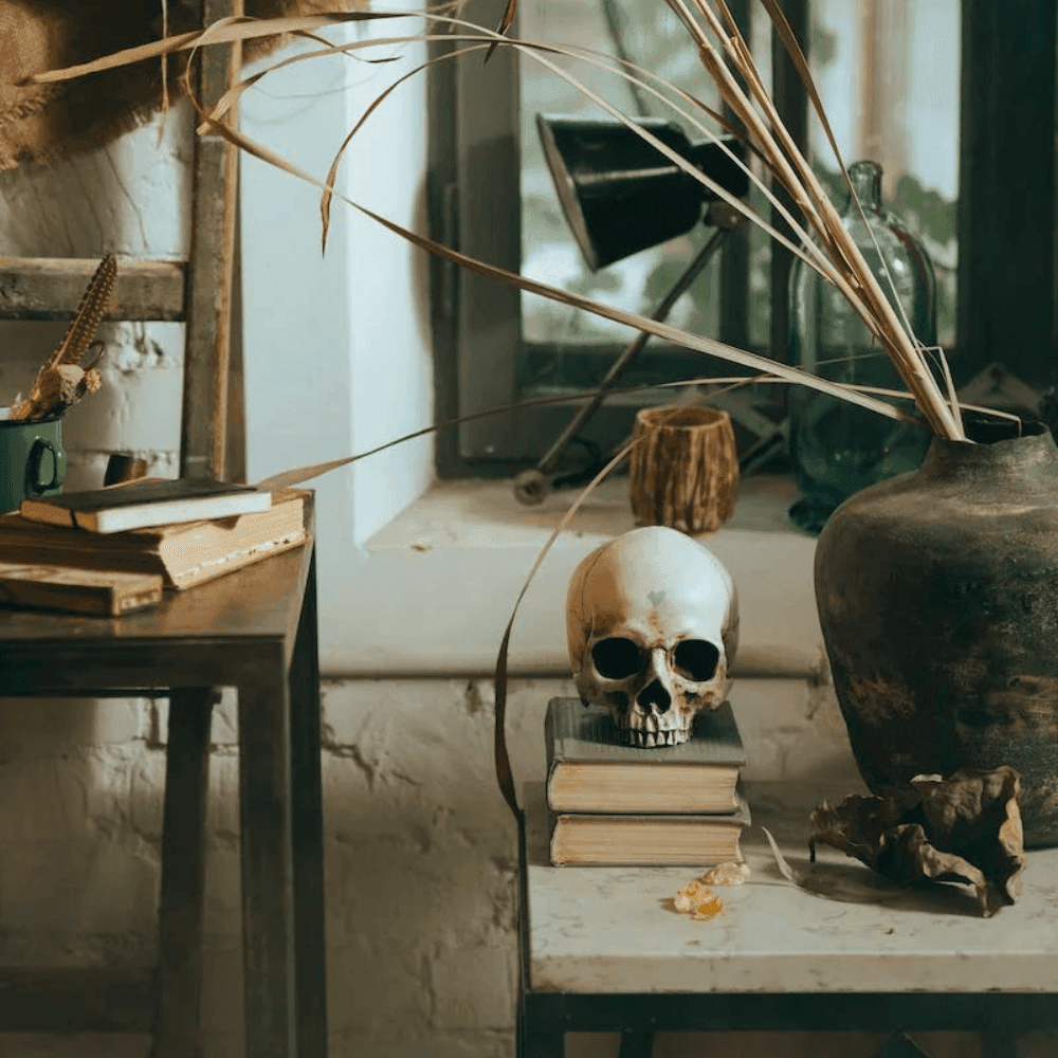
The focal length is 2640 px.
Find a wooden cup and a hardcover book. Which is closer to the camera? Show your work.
Wooden cup: at (683, 468), depth ≈ 242.4 cm
Hardcover book: at (146, 505), depth ≈ 193.3 cm
Comparison: 193.3 < 242.4
Closer to the camera: hardcover book
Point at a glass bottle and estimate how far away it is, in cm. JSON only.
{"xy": [858, 361], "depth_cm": 245.7}
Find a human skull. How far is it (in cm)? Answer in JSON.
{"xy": [653, 632], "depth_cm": 201.3}
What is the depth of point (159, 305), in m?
2.23
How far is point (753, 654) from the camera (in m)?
2.37
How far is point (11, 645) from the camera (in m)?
1.85
